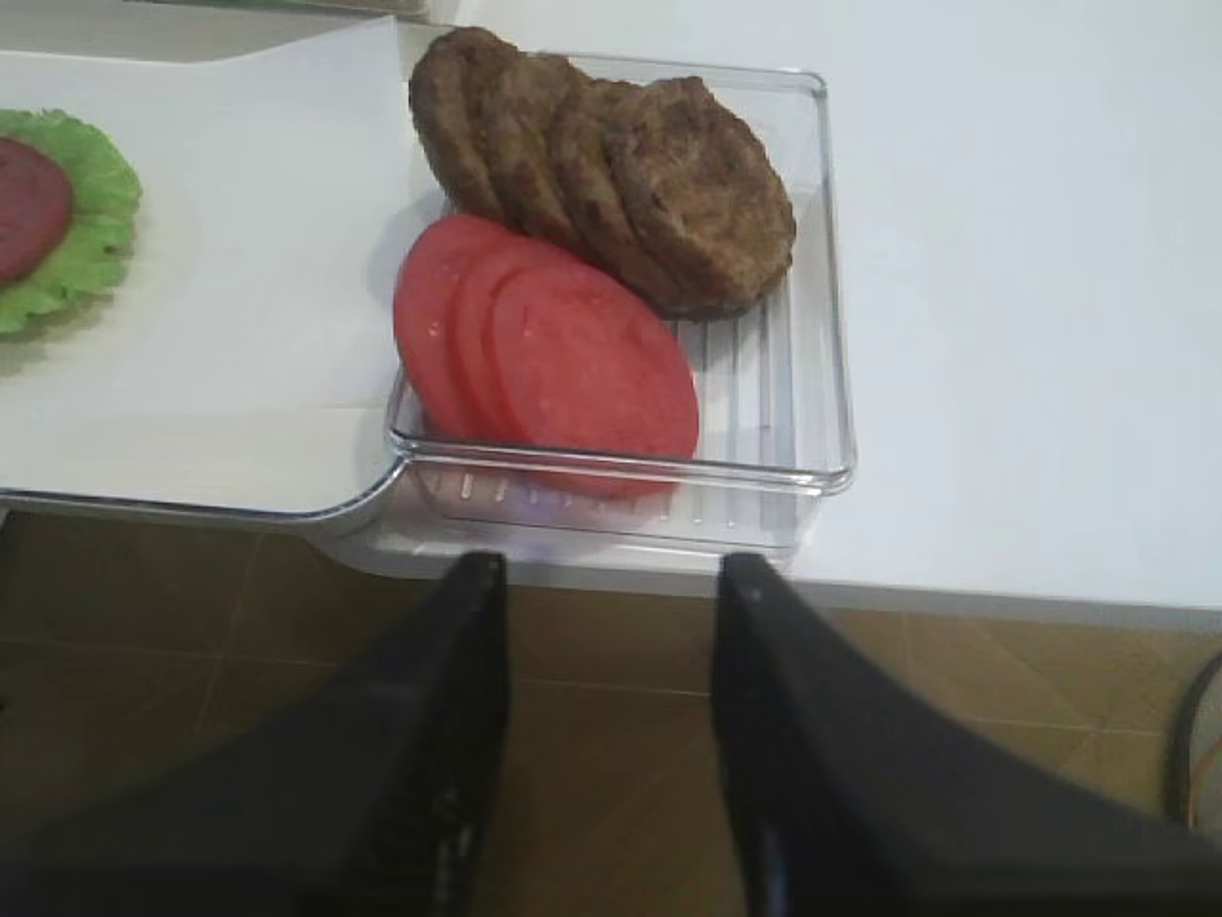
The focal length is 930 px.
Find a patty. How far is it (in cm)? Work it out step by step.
Position in the image: (707, 201)
Edge pixels: (622, 99), (778, 281)
Span in pixels = √((778 − 622)² + (281 − 99)²) = 240 px
Real span ≈ 8.4 cm
Depth = focal length × real span / span in pixels = 930 × 8.4 / 240 = 32.5 cm
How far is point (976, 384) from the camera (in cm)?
34.0
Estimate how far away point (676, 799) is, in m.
1.089
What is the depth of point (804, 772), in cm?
7.4
